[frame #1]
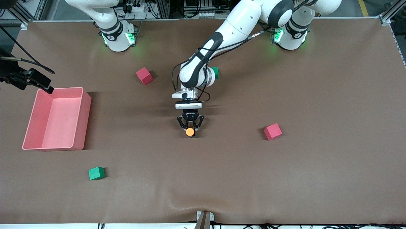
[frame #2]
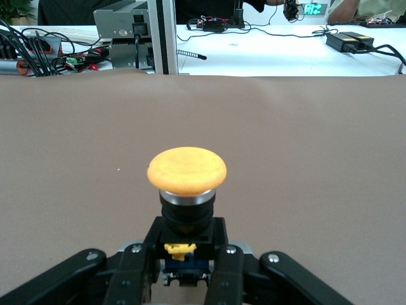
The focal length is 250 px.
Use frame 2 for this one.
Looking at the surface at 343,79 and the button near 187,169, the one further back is the surface at 343,79.
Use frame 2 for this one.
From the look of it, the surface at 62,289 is 9.3 cm from the camera.
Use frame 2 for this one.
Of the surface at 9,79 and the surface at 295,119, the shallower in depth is the surface at 295,119.
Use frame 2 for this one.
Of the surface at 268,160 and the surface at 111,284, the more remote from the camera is the surface at 268,160.
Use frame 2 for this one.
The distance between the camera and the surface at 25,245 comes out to 18.8 cm.
